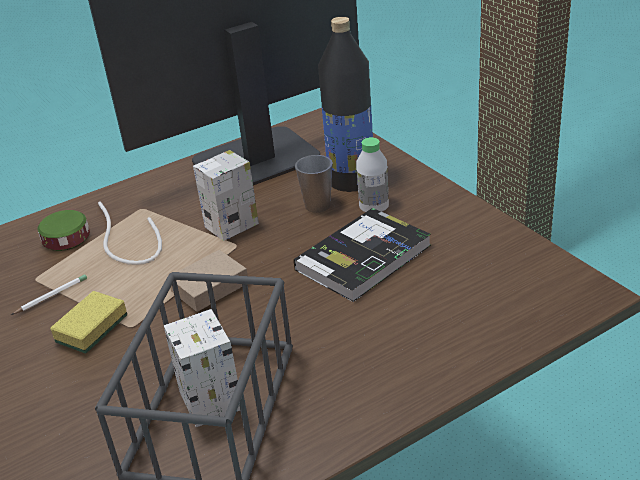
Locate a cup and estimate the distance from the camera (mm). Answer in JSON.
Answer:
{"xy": [315, 182], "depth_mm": 1499}

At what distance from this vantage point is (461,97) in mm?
3639

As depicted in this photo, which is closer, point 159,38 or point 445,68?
point 159,38

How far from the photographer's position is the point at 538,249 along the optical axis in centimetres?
140.1

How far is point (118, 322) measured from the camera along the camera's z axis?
1.329 m

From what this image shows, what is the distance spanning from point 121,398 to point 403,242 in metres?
0.545

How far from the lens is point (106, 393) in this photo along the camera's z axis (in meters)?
1.027

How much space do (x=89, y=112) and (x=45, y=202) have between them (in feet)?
2.415

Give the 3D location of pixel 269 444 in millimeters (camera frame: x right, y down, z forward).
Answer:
(-65, 262, 1110)

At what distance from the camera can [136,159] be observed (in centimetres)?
343.3

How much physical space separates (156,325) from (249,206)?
28.4cm

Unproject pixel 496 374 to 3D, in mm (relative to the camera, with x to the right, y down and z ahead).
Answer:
(240, 183, 1178)

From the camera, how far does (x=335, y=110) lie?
150.2 cm

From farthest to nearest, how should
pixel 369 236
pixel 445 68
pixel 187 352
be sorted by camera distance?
1. pixel 445 68
2. pixel 369 236
3. pixel 187 352

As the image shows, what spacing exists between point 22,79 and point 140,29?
117.26 inches

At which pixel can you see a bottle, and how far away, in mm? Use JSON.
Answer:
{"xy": [372, 177], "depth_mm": 1486}

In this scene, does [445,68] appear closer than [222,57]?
No

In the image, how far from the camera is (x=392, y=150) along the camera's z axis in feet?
5.591

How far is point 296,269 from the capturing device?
4.621 ft
